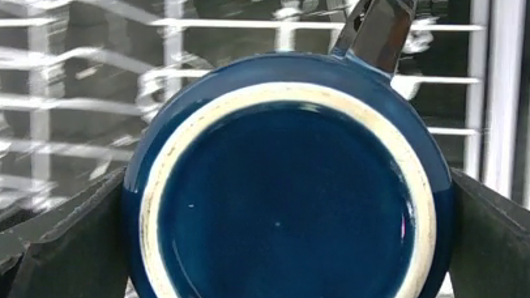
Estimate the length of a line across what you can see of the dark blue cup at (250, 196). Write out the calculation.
Real size ≈ 7.5 cm
Edge pixels: (126, 220), (443, 160)
Apparent size = √((443 - 126)² + (220 - 160)²) = 323 px
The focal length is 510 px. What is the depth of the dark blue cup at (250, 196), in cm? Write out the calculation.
Distance = focal length × real size / apparent size = 510 × 7.5 / 323 = 11.8 cm
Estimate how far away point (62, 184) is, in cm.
40.2
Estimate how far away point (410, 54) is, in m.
0.314
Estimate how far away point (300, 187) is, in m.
0.119
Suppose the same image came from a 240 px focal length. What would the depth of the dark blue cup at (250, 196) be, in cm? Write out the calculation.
Distance = focal length × real size / apparent size = 240 × 7.5 / 323 = 5.6 cm
